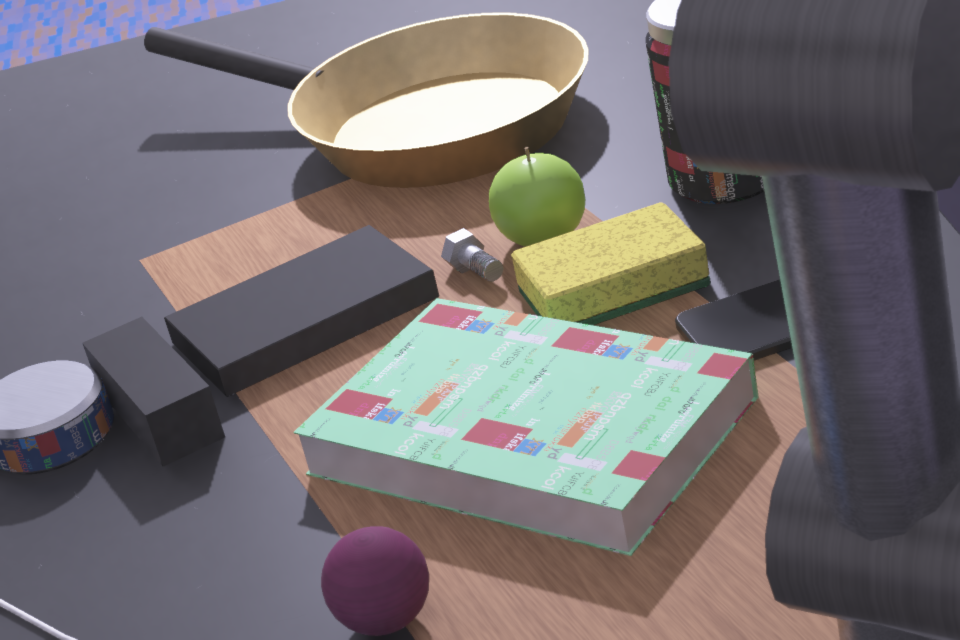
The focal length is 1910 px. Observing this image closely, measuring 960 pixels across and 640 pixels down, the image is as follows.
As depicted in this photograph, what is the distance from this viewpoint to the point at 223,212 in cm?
147.2

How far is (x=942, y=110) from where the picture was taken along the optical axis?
0.602m

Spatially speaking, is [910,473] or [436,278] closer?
[910,473]

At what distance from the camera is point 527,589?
1016 millimetres

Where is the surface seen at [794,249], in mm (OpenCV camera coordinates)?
(106, -24, 647)

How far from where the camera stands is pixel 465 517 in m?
1.080

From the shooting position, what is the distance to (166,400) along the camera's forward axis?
117.5cm

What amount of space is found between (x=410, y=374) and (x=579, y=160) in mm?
331

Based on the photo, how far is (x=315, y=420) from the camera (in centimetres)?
113.7

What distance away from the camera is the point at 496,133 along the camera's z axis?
1.404 metres

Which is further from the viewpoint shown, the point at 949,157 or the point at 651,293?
the point at 651,293

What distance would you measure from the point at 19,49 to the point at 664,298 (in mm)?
2682

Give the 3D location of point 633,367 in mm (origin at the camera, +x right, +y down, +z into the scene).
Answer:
(90, 28, 1119)

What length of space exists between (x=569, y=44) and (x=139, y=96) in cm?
41.6

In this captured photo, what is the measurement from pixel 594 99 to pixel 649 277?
327 millimetres

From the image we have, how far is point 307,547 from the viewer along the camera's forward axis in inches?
42.74

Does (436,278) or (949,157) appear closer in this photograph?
(949,157)
